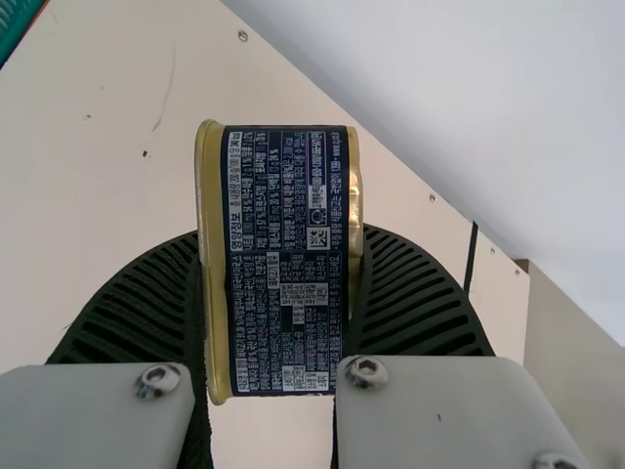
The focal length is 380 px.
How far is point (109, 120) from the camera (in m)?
0.385
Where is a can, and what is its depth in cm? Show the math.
Position in the image: (278, 190)
Opposite edges: (275, 126), (290, 394)
Size in pixels = √((290 - 275)² + (394 - 126)²) = 268 px
Actual size ≈ 8.1 cm
Depth = focal length · actual size / size in pixels = 380 · 8.1 / 268 = 11.5 cm
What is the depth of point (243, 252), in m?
0.110
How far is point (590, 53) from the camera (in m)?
0.457
